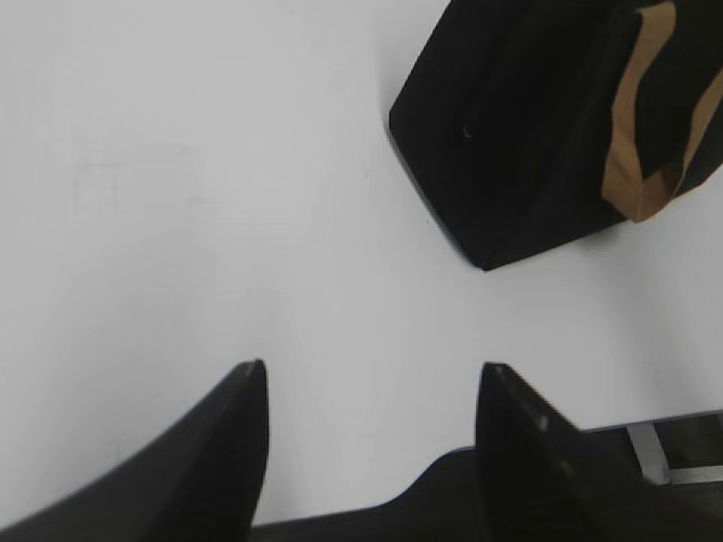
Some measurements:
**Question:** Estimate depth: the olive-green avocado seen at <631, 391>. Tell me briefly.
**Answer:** This photo doesn't show any olive-green avocado.

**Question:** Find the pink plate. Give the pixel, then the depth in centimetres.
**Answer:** I don't see any pink plate in this image.

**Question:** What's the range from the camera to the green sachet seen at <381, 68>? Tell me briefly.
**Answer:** This image doesn't seem to have a green sachet in it.

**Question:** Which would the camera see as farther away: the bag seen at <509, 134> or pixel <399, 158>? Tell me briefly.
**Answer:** Pixel <399, 158>.

